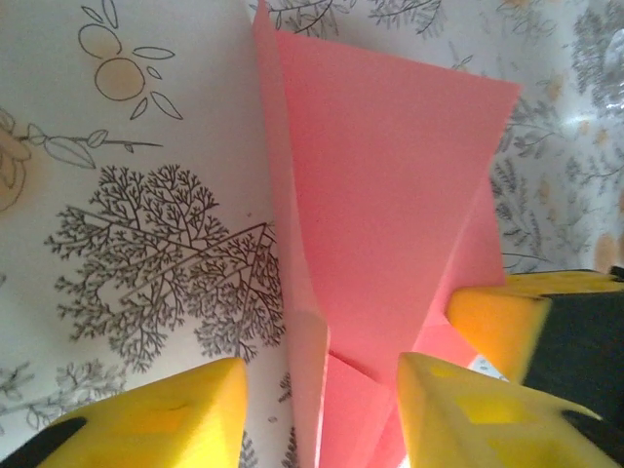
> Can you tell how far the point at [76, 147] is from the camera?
About 3.9 in from the camera.
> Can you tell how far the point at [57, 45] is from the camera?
About 3.8 in from the camera.
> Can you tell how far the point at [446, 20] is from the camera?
About 6.9 in from the camera.
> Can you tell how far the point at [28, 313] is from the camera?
About 3.8 in from the camera.
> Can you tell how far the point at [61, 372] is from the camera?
About 3.9 in from the camera.
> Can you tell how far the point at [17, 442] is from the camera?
About 3.8 in from the camera.
